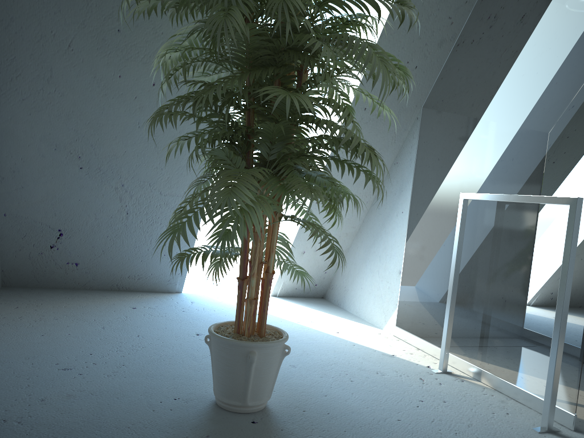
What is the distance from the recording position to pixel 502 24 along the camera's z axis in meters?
2.41

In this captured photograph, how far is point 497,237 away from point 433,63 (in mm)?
1069

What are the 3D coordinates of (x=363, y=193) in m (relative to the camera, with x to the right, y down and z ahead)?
(0.47, -0.17, 3.32)

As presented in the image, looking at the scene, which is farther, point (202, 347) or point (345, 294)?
point (345, 294)

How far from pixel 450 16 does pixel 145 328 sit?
2255mm

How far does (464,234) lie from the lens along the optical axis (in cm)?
253

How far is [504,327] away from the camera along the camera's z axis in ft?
7.34

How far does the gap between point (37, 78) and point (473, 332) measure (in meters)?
2.38

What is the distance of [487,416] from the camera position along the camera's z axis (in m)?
1.94

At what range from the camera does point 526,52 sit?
2.26 metres

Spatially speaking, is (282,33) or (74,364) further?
(74,364)

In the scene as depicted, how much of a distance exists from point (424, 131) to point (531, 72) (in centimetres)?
77

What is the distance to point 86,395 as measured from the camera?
172 cm

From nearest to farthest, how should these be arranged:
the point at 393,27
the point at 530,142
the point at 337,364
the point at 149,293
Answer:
1. the point at 530,142
2. the point at 337,364
3. the point at 393,27
4. the point at 149,293

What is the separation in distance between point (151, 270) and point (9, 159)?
1.12 m

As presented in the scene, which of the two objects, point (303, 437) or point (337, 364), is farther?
point (337, 364)

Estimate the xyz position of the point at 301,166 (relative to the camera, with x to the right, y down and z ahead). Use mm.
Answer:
(29, -160, 1532)

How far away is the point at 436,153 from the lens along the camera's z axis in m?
2.80

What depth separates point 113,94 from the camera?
250 centimetres

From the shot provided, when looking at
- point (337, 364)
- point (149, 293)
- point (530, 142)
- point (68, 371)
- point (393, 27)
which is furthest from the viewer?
point (149, 293)

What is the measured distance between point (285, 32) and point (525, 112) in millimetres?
1251

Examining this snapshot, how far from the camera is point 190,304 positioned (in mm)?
3250

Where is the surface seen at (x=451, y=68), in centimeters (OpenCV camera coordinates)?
(87, -81, 274)
